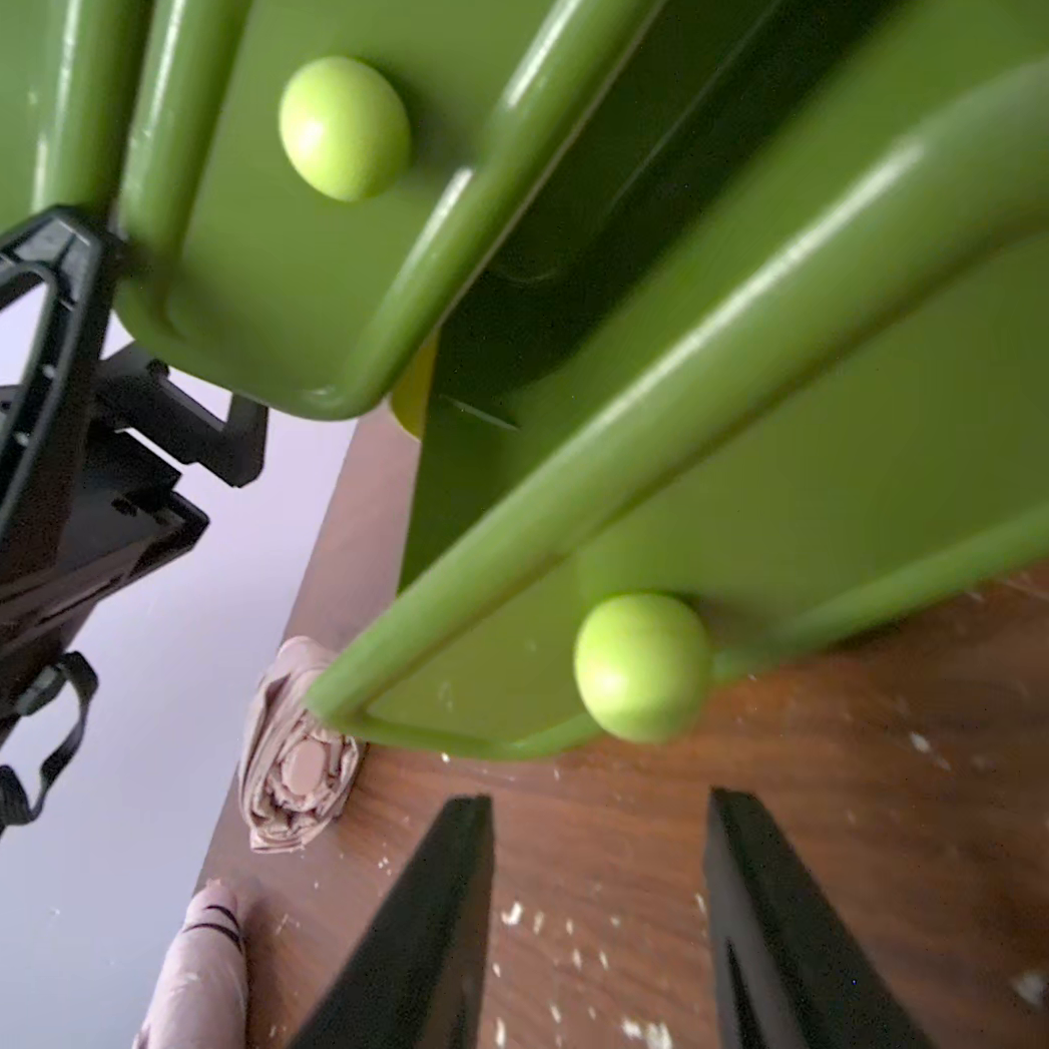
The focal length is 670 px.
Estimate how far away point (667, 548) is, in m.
0.099
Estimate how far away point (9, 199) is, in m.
0.155
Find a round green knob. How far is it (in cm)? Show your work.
Pixel: (342, 111)
Endpoints: (292, 162), (396, 93)
Size in the image = √((396 − 292)² + (162 − 93)²) = 125 px
Physical size ≈ 2.4 cm
Distance = focal length × physical size ÷ size in the image = 670 × 2.4 ÷ 125 = 12.9 cm
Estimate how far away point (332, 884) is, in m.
0.305
